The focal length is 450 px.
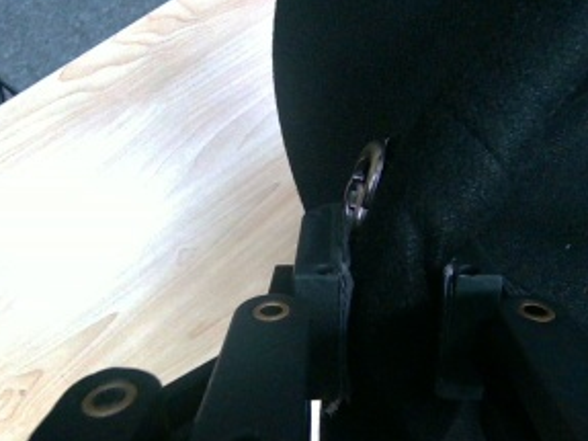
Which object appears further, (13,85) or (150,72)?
(13,85)

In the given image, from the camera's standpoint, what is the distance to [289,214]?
0.405 meters

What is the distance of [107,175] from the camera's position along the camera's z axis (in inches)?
15.66

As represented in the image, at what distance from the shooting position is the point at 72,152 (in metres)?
0.398

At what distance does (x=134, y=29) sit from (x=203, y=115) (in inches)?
3.86

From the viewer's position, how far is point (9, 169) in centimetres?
39.3

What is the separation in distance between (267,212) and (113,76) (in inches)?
7.04

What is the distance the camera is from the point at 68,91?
40.4cm

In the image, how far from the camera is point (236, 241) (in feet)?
1.311

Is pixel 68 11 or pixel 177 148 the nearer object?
pixel 177 148

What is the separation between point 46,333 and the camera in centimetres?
38.1

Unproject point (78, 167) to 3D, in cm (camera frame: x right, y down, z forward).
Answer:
(-18.2, -4.5, 39.7)

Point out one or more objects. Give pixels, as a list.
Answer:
- small metal ring (367, 177)

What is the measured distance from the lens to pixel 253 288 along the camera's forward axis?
1.299 feet

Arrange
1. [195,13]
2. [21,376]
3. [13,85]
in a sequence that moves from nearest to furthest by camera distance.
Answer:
1. [21,376]
2. [195,13]
3. [13,85]

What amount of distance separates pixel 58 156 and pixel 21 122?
0.042 metres

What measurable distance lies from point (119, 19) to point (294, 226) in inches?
35.16

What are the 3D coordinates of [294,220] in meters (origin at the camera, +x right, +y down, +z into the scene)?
(0.001, 0.000, 0.405)
